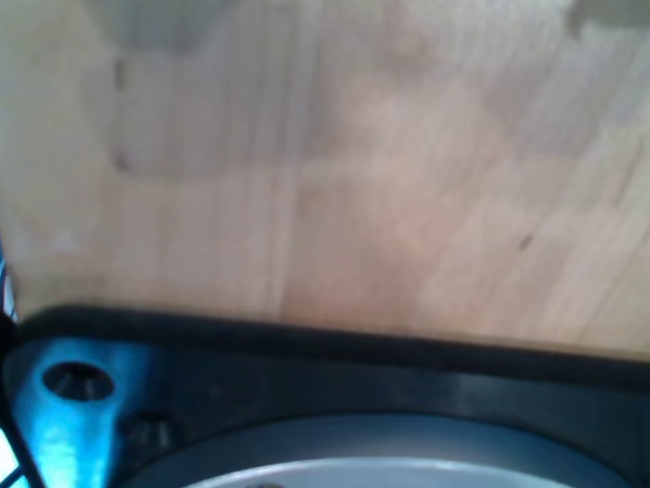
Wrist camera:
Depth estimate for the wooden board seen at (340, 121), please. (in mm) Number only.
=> 110
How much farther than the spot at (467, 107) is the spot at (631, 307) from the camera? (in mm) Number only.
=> 27
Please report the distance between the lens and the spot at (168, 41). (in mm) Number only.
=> 102
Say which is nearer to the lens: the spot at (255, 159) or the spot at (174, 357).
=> spot at (255, 159)
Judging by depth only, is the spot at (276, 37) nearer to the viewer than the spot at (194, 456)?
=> yes
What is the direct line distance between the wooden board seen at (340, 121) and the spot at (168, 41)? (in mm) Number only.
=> 24
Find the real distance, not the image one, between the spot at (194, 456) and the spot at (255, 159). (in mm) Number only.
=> 58
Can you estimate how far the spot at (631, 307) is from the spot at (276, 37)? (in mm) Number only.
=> 74
